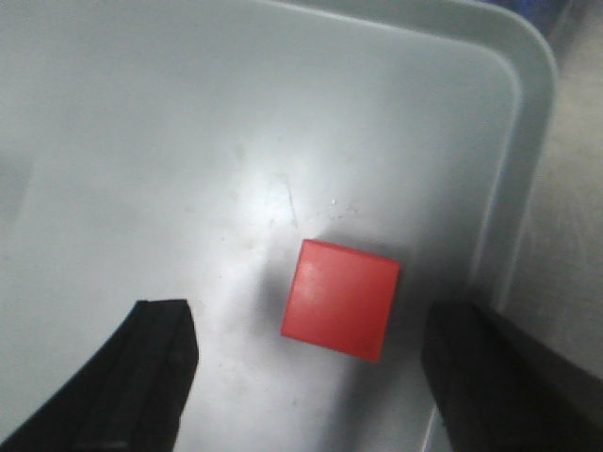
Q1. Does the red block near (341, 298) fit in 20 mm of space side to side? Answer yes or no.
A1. No

